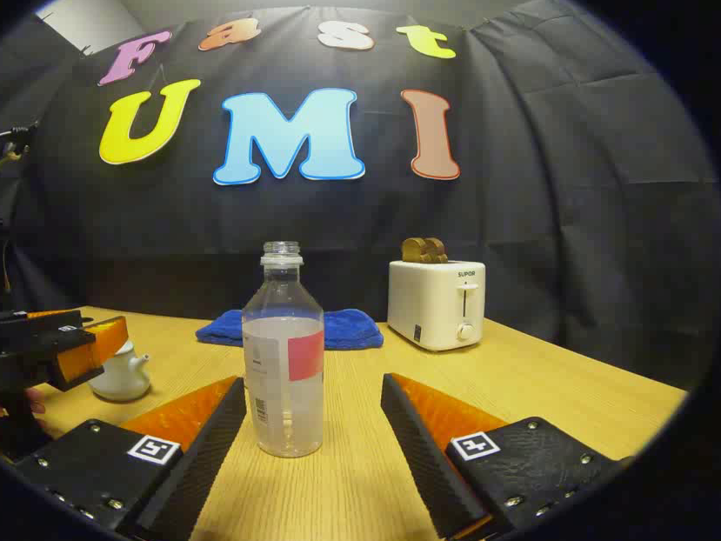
### Depth ordering question: pixel (351,223) in front of pixel (271,450) relative to the camera? Return a boolean.
false

### Pixel (246,332) is how far from the camera?
around 16.6 cm

### checking depth order, pixel (210,122) or pixel (248,346) nearer the camera?
pixel (248,346)

